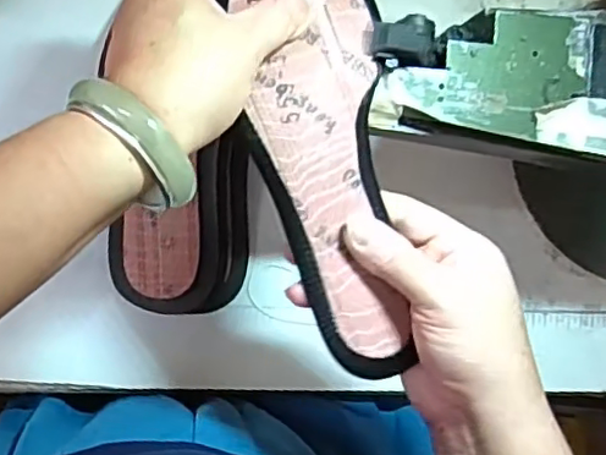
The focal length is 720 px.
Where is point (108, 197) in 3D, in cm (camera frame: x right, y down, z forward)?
(-7.9, -1.2, 28.7)

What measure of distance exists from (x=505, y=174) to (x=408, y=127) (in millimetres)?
216

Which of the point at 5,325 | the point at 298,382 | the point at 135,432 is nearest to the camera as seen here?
the point at 135,432

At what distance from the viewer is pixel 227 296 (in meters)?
0.528

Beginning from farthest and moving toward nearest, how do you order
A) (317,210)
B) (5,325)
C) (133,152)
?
1. (5,325)
2. (317,210)
3. (133,152)

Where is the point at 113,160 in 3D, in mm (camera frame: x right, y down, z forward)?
(-77, -27, 285)

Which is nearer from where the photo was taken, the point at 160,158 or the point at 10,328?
the point at 160,158

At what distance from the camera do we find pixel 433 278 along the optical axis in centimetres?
34.5

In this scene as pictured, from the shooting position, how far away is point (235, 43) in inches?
12.61

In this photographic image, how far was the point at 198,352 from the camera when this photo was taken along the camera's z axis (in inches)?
21.06

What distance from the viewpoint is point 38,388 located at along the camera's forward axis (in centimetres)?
50.5

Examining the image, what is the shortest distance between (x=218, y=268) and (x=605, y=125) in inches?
10.48

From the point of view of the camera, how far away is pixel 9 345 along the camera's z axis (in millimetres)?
494

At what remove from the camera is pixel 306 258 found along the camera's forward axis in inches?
13.92

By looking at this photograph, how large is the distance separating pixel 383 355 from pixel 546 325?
276 millimetres

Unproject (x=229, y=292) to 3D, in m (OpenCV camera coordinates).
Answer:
(-0.055, 0.048, 0.528)

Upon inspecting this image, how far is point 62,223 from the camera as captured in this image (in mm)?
278

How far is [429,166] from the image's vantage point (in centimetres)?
55.4

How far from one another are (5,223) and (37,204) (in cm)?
1.4

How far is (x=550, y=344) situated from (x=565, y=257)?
0.070 m

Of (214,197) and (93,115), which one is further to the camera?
(214,197)

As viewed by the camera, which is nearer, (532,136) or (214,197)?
(532,136)

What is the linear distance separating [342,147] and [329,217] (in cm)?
3.5
